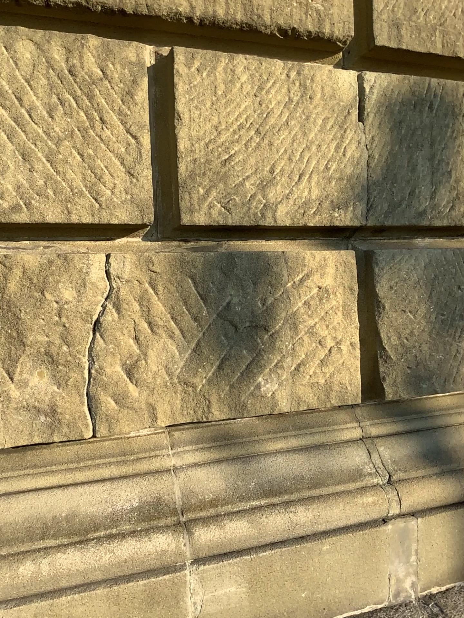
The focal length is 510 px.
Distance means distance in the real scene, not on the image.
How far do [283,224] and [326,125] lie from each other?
1.02ft

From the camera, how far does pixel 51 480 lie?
1255 millimetres

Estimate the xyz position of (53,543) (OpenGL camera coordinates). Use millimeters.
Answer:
(-400, -543, -1155)

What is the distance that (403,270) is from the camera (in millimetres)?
1535

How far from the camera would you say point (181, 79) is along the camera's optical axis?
1.29 metres

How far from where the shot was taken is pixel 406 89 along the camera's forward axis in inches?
59.4

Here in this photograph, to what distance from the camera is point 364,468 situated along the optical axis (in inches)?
57.4

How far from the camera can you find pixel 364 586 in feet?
4.50

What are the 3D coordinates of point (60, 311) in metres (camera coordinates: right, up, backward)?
(-0.40, -0.02, -1.19)

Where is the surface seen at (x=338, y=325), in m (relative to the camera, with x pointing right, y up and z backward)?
(0.30, -0.07, -1.44)

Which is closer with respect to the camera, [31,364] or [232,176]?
[31,364]

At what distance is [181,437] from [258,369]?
0.92 feet

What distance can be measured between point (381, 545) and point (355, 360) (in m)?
0.50

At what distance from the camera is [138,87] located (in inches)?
49.4

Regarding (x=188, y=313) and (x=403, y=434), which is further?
(x=403, y=434)

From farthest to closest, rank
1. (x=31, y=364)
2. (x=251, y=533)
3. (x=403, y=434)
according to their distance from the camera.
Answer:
1. (x=403, y=434)
2. (x=251, y=533)
3. (x=31, y=364)

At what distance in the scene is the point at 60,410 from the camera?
47.4 inches

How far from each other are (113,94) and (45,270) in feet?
1.47

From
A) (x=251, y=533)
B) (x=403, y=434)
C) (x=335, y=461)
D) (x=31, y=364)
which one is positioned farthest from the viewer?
(x=403, y=434)

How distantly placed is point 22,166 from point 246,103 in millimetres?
589

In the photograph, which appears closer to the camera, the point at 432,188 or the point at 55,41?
the point at 55,41

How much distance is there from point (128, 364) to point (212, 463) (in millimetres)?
364

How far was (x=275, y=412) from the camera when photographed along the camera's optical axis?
55.5 inches
